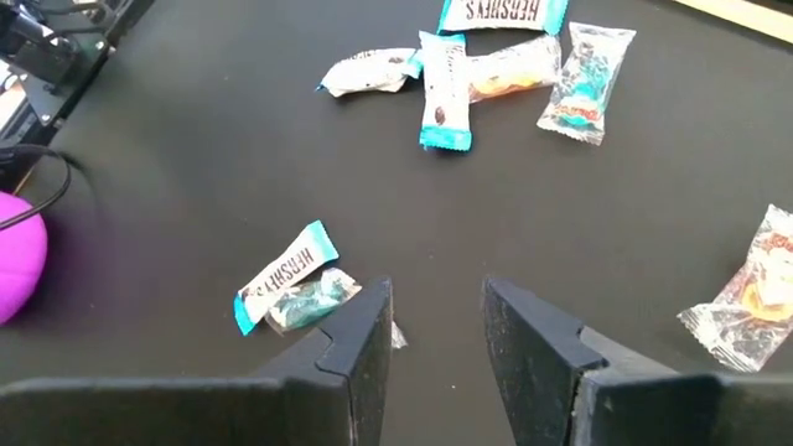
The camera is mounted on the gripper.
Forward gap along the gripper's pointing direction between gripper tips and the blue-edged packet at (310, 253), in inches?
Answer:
6.7 inches
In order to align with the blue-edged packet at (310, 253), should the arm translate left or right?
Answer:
left
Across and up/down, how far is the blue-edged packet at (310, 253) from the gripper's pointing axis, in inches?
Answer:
3.1 inches to the left, 2.6 inches down
